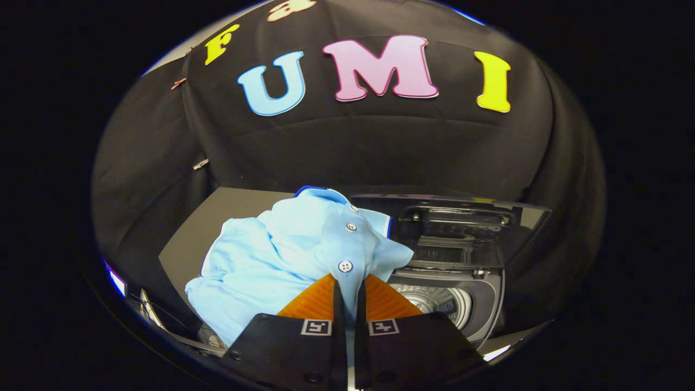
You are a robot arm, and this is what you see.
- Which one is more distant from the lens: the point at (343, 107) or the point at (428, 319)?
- the point at (343, 107)
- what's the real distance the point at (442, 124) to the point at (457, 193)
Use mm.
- 473 mm
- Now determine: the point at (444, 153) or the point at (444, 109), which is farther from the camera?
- the point at (444, 153)
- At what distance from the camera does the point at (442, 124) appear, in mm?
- 649 mm
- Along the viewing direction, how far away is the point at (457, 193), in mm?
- 904 mm
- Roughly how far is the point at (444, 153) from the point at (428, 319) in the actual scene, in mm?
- 872 mm
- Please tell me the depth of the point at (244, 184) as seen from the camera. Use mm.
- 1168 mm
